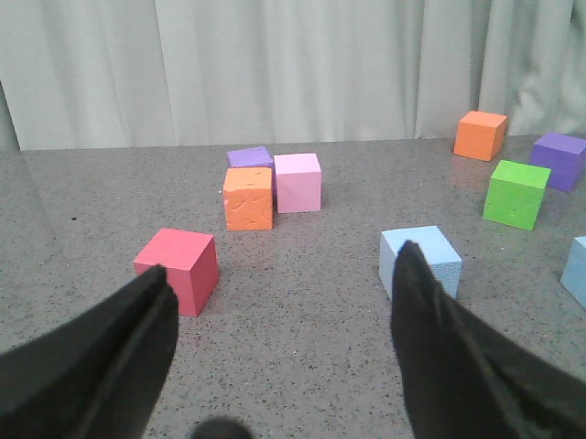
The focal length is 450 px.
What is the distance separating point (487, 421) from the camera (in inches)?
2.84

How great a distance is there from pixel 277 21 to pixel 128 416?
0.73 metres

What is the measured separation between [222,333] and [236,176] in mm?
219

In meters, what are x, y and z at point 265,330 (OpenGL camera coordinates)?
(-0.028, -0.127, -0.434)

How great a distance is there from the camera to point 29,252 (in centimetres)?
55.8

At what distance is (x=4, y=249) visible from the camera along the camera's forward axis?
568mm

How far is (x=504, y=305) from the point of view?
1.489 ft

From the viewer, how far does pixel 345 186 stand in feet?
2.24

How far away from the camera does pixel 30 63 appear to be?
776 mm

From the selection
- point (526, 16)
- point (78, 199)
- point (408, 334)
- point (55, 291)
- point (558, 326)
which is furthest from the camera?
point (526, 16)

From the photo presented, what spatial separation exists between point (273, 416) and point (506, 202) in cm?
39.0

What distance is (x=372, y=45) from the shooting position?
754 millimetres

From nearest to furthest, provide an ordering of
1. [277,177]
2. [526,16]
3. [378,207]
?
[277,177]
[378,207]
[526,16]

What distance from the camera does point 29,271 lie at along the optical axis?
52.7 cm

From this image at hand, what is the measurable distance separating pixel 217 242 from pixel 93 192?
25.4 centimetres

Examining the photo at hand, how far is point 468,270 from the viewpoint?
1.647 ft

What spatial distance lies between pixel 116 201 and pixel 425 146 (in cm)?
52.2

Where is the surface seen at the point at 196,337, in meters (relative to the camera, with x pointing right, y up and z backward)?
(-0.092, -0.132, -0.428)

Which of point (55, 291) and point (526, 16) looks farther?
point (526, 16)

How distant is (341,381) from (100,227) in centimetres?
39.2

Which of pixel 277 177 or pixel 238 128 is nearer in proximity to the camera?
pixel 277 177

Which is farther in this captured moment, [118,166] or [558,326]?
[118,166]

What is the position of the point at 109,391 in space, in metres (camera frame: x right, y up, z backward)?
(-0.031, -0.033, -0.077)
